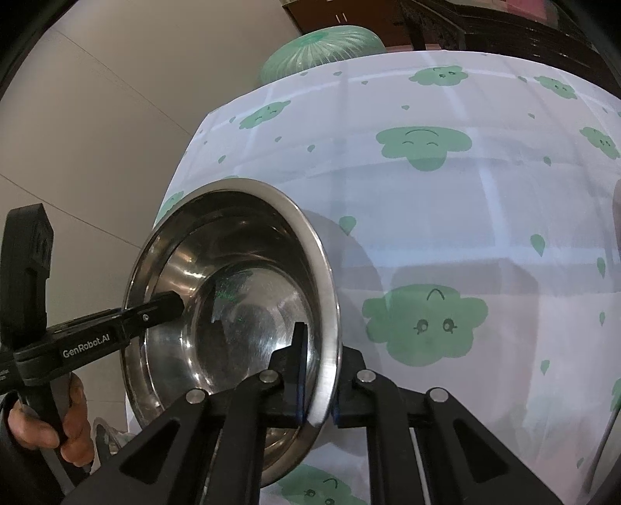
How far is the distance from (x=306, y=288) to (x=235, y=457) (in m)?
0.102

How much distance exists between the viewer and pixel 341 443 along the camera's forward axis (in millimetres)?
108

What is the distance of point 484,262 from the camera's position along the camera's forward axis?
10.6cm

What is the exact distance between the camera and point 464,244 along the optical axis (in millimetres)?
113

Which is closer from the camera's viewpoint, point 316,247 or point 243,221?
point 316,247

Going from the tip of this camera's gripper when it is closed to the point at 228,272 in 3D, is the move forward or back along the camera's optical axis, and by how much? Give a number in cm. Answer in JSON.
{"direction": "forward", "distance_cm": 3.8}

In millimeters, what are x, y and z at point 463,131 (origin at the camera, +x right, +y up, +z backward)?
(111, 100, -130)

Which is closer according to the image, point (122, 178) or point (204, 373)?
point (204, 373)

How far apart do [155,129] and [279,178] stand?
1.918ft

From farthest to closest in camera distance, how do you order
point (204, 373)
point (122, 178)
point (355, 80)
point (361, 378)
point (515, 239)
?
1. point (122, 178)
2. point (355, 80)
3. point (204, 373)
4. point (515, 239)
5. point (361, 378)

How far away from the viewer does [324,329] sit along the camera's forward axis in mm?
79

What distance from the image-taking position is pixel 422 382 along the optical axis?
103 millimetres

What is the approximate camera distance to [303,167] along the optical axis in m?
0.178

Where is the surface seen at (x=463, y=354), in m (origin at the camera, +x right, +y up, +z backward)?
(0.076, -0.045, -0.098)

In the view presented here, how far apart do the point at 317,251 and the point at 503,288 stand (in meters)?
0.102

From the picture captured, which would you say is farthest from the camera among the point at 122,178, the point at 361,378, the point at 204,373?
the point at 122,178

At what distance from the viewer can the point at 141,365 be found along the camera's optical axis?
13.7 centimetres

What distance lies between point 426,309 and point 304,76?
30.6 centimetres

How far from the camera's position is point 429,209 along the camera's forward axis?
0.418 feet

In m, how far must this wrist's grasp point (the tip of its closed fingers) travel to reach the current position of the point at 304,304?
0.018

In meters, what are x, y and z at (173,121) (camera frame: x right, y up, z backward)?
(-0.414, 0.431, -0.522)

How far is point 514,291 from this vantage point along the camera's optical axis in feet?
0.307

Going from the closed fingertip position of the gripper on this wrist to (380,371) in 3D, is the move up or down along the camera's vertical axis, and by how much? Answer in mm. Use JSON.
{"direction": "down", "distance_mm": 19}

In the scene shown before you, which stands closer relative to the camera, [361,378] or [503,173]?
[361,378]

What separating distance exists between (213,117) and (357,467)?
1.476 ft

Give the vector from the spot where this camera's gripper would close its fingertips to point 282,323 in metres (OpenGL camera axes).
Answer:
(-0.019, 0.002, -0.012)

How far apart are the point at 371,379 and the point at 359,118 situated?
0.632 ft
